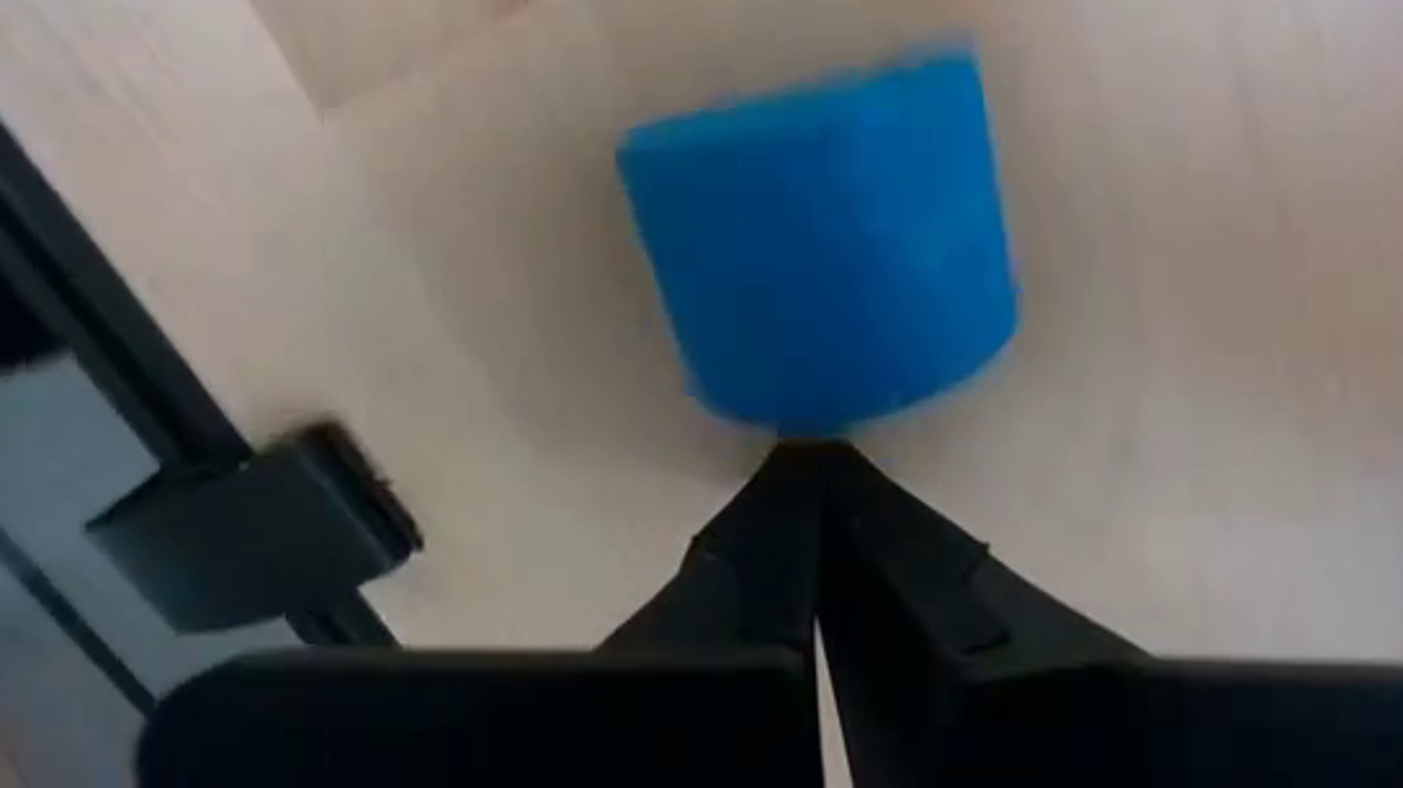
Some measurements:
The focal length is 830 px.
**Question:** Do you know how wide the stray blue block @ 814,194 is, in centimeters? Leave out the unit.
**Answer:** 3.6

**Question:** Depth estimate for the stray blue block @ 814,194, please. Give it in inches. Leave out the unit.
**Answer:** 3.1

